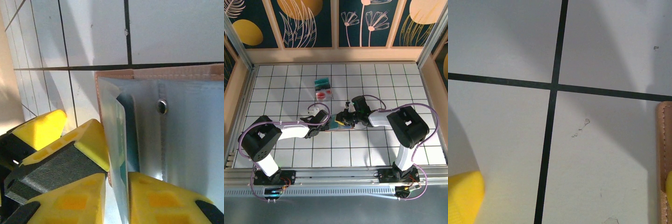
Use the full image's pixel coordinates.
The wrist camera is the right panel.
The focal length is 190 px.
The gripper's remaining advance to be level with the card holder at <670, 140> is 0.011 m.
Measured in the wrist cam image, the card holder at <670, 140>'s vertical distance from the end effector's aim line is 0.017 m up.
